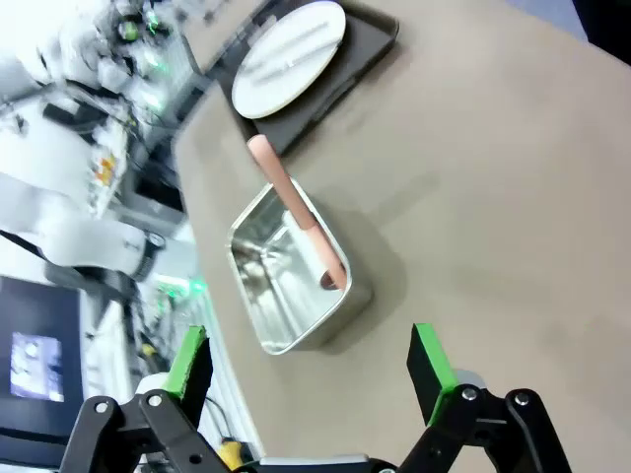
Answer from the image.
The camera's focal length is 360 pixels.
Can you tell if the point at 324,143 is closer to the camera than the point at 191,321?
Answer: yes
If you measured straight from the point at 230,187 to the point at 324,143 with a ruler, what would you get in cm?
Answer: 20.2
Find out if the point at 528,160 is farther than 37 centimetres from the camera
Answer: no
